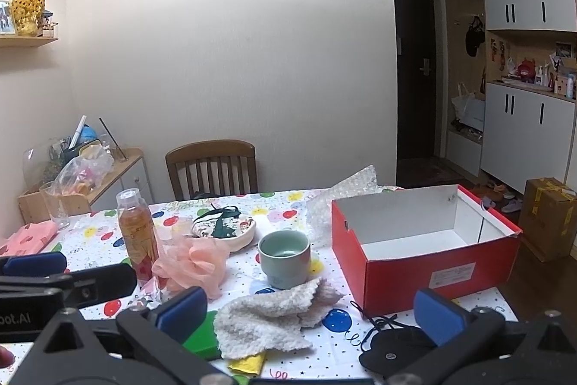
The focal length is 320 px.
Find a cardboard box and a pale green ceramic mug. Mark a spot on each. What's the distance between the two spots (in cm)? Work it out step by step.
Cardboard box: at (553, 209), depth ≈ 148.9 cm
Pale green ceramic mug: at (287, 268), depth ≈ 49.7 cm
Offset across the image ≈ 144.2 cm
Depth offset = 148.9 - 49.7 = 99.2 cm
Distance = sqrt(offset across the image^2 + depth offset^2) = sqrt(144.2^2 + 99.2^2) = 175.0 cm
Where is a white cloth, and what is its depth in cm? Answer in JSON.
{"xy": [251, 324], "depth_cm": 39.9}
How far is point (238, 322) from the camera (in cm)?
40.2
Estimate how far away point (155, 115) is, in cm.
133.2
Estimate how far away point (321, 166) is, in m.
1.58
